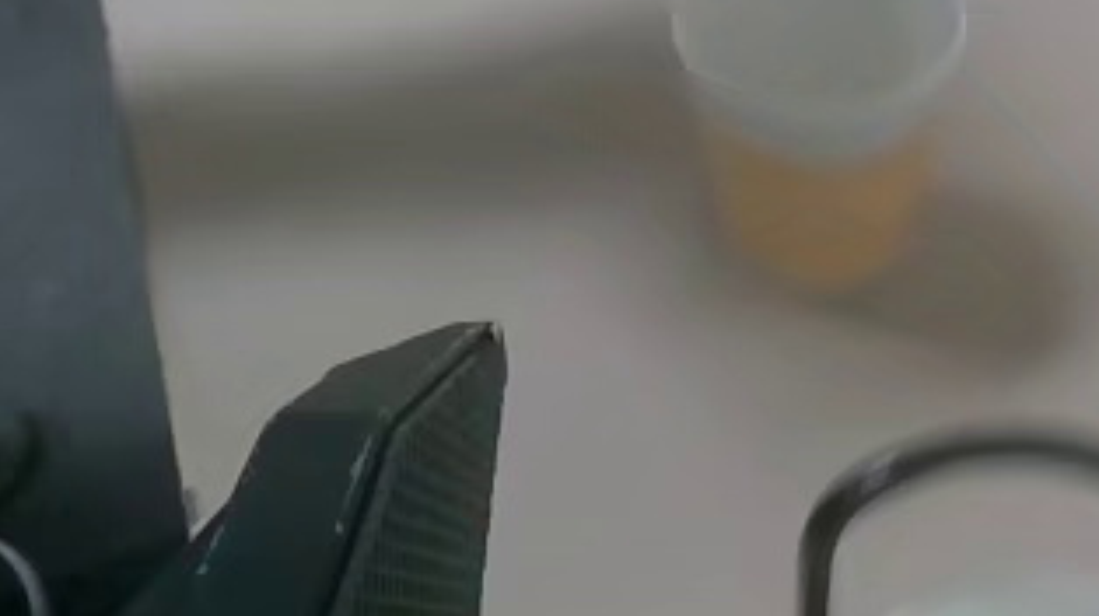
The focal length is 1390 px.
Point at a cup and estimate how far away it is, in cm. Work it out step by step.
Location: (817, 29)
Edges: (688, 73), (933, 131)
Size in the image = √((933 - 688)² + (131 - 73)²) = 252 px
True size ≈ 6.3 cm
Depth = focal length · true size / size in the image = 1390 · 6.3 / 252 = 34.8 cm
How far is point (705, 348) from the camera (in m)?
0.377
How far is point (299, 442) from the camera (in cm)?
7.6
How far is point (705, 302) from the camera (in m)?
0.385
